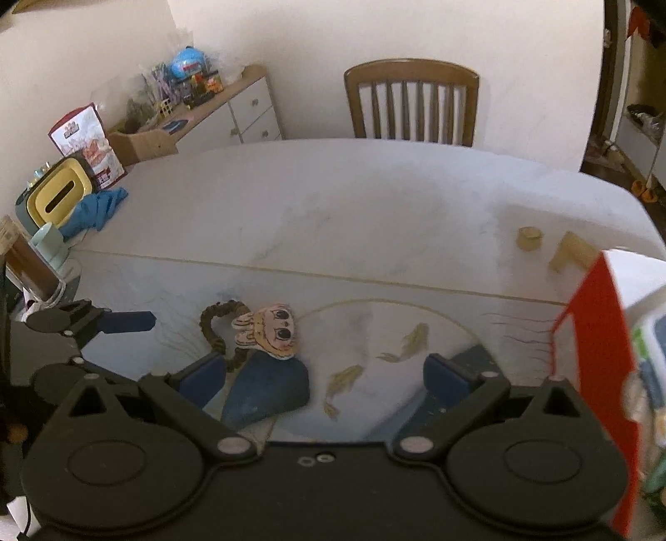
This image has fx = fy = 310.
How far does the camera sit from the clip at (271, 331)? Measure in centimetres. Number only. 25.6
Of the blue cloth at (98, 208) and point (506, 130), which has the smaller depth? blue cloth at (98, 208)
i need the depth for point (217, 115)
Measure in centimetres. Number only. 78.5
Let me know how far beyond point (365, 279) point (352, 207) sits along the viewing direction. Measure in centimetres. Number only. 7.3
